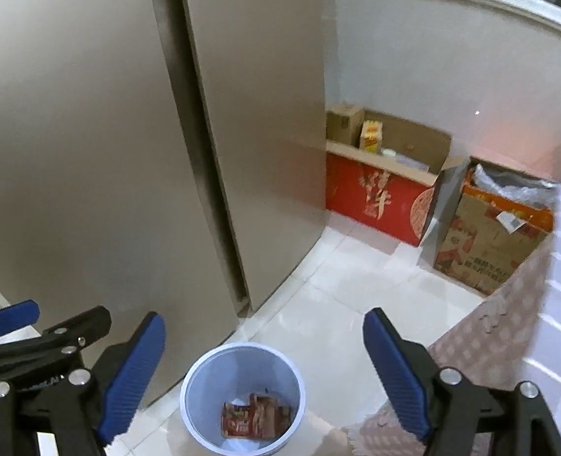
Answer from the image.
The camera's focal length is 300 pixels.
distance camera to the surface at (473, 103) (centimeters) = 84
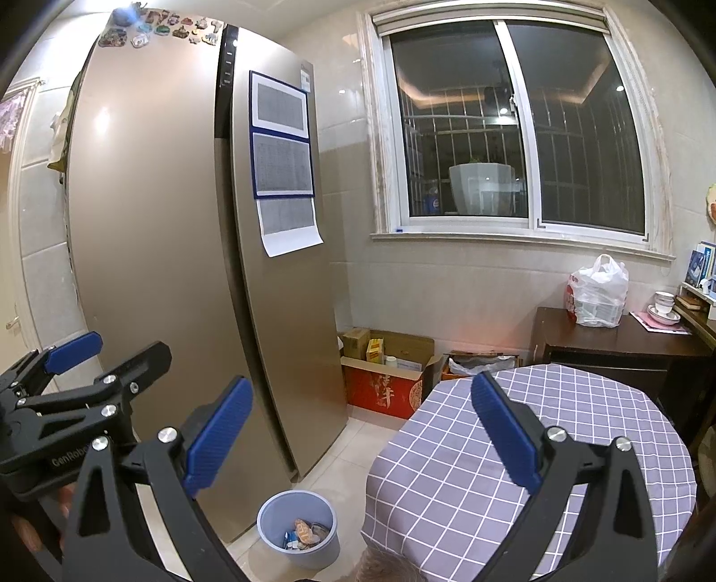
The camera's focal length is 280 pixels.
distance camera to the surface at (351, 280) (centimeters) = 155
